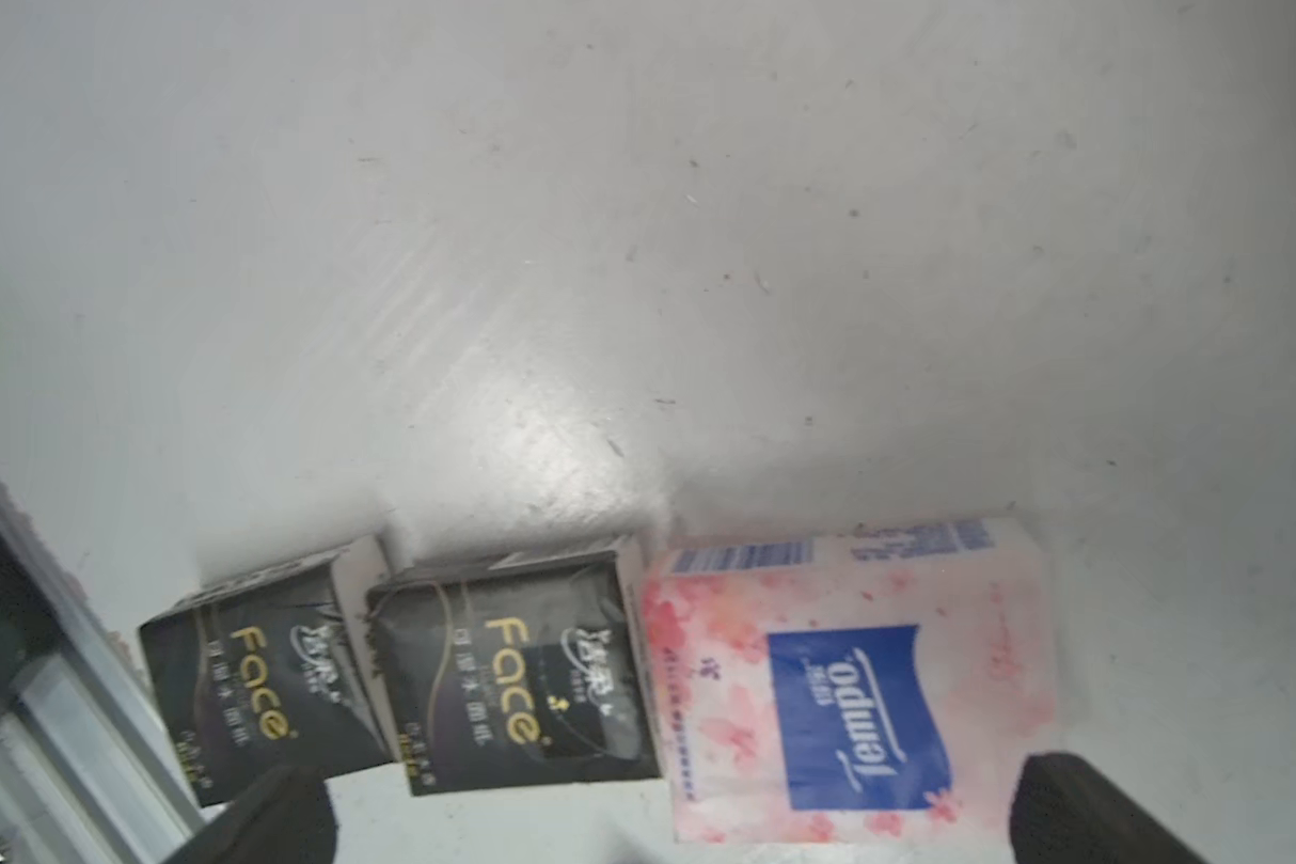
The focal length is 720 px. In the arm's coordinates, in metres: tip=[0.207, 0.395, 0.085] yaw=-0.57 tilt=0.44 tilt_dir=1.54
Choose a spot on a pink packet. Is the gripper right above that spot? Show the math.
Pink packet: pixel (853, 664)
Where the gripper would land: (689, 633)
Error right in the image ≈ 0.029 m
Error up in the image ≈ -0.001 m
Image right, in the arm's axes = (cos(yaw), sin(yaw)) = (cos(-0.57), sin(-0.57)) = (0.842, -0.540)
Image up, in the arm's axes = (-sin(yaw), cos(yaw)) = (0.540, 0.842)
Move = error right × image right + error up × image up = 0.029 × (0.842, -0.540) + (-0.001) × (0.540, 0.842) = (0.024, -0.017) m
New position = tip + move = (0.207, 0.395) + (0.024, -0.017) = (0.231, 0.378) m
Length of the move = √(0.024² + (-0.017)²) = 0.029 m
Lined up (within 0.02 m)? 0.029 ≥ 0.02, so no
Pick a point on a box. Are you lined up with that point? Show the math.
Box: pixel (504, 647)
Where the gripper would land: (689, 633)
Error right in the image ≈ -0.040 m
Error up in the image ≈ -0.009 m
Image right, in the arm's axes = (cos(yaw), sin(yaw)) = (cos(-0.57), sin(-0.57)) = (0.842, -0.540)
Image up, in the arm's axes = (-sin(yaw), cos(yaw)) = (0.540, 0.842)
Move = error right × image right + error up × image up = -0.040 × (0.842, -0.540) + (-0.009) × (0.540, 0.842) = (-0.039, 0.014) m
New position = tip + move = (0.207, 0.395) + (-0.039, 0.014) = (0.168, 0.409) m
Length of the move = √((-0.039)² + 0.014²) = 0.041 m
Lined up (within 0.02 m)? 0.041 ≥ 0.02, so no
